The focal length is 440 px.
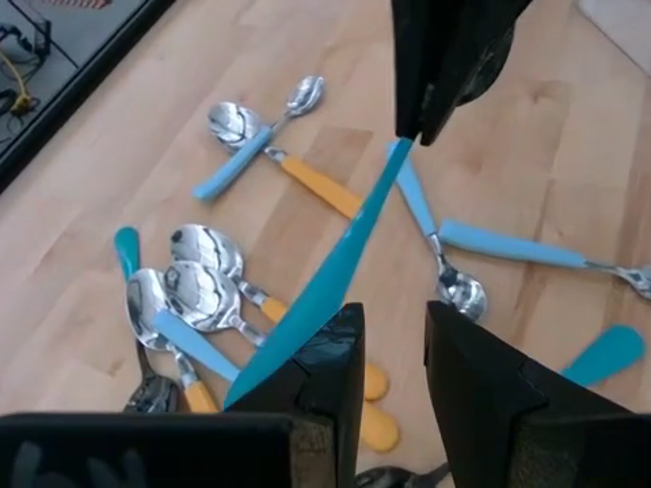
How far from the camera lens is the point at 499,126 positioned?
0.331 m

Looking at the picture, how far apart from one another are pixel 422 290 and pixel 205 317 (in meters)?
0.146

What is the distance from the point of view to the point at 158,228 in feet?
1.225

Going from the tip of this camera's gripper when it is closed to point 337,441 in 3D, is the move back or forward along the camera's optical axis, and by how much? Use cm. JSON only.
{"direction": "back", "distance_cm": 4.8}

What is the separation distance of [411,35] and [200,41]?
0.428m

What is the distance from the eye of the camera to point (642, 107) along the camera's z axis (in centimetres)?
30.6

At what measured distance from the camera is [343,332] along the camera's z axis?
0.278 ft

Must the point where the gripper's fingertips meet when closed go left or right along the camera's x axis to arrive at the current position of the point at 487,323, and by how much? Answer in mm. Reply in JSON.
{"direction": "right", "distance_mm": 82}

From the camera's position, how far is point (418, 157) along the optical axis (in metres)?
0.337

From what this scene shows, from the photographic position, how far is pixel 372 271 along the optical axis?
29.6cm

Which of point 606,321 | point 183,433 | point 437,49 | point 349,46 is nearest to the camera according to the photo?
point 183,433

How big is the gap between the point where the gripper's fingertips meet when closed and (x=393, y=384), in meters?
0.160

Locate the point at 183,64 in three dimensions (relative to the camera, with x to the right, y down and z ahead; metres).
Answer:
(-0.156, -0.199, 0.494)

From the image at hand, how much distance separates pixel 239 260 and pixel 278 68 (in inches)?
8.84

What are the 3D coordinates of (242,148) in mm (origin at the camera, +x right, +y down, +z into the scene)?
(-71, -82, 382)

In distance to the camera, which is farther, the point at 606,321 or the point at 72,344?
the point at 72,344

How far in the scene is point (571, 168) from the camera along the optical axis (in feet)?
0.970

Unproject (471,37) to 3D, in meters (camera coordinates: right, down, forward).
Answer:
(0.049, -0.069, 0.145)

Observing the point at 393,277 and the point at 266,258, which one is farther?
the point at 266,258

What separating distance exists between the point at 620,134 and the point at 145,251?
1.212 feet

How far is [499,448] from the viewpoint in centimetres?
6.1

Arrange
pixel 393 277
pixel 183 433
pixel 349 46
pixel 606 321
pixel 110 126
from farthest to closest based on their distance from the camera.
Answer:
pixel 110 126, pixel 349 46, pixel 393 277, pixel 606 321, pixel 183 433

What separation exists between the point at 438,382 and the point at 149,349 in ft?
0.883

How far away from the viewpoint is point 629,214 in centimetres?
26.8

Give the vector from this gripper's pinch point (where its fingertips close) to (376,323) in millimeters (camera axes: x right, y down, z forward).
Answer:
(17, 30, 169)

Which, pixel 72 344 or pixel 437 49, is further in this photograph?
pixel 72 344
